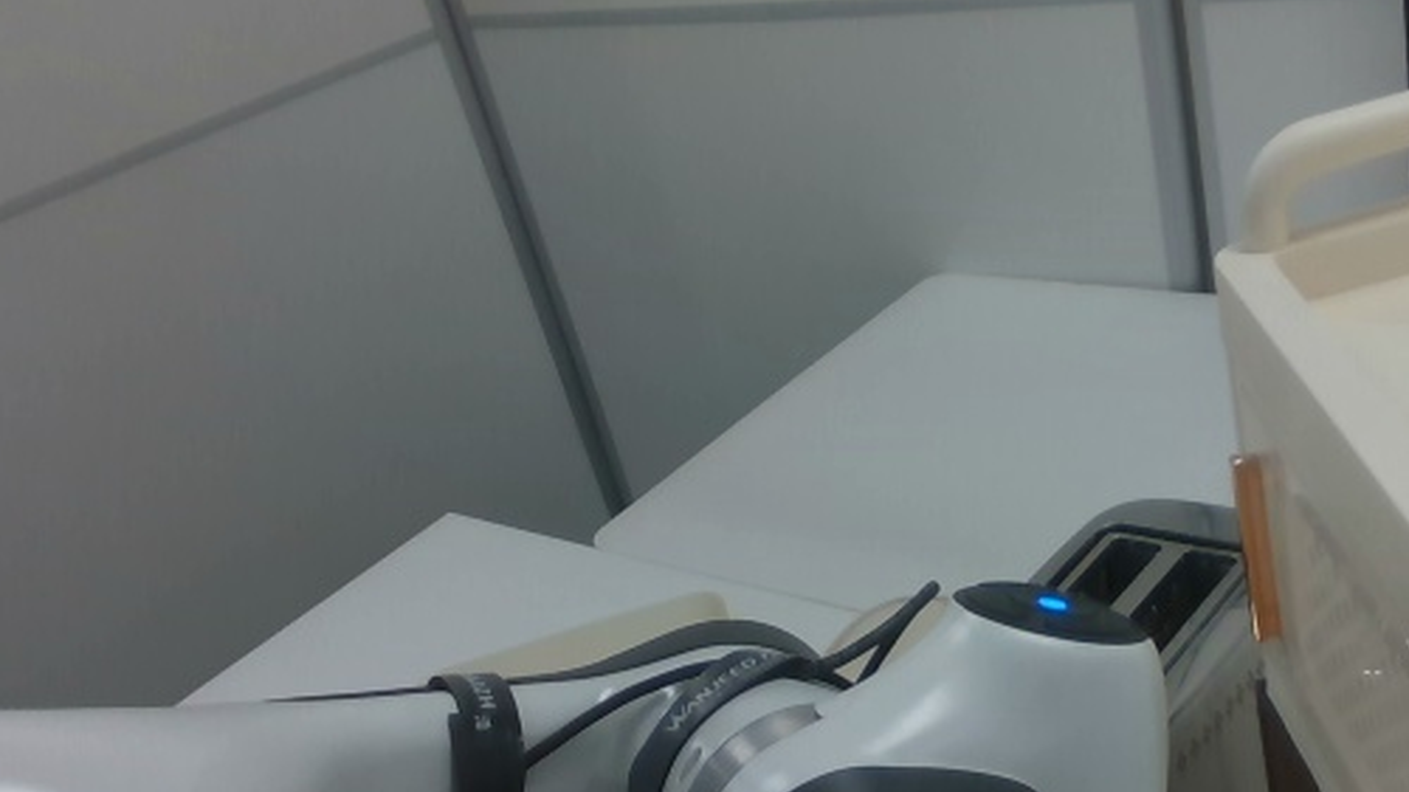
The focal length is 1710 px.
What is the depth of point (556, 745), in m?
0.607
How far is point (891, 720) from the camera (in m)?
0.552
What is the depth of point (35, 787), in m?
0.434
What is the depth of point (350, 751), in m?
0.552
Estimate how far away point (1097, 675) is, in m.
0.563
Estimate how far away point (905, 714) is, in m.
0.553
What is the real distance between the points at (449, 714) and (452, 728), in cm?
0.5
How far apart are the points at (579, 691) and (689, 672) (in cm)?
4.0
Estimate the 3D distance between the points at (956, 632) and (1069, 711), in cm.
4.6
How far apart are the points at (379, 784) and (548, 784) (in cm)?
6.4
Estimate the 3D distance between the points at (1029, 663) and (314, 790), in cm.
22.7
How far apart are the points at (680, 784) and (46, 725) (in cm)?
19.7
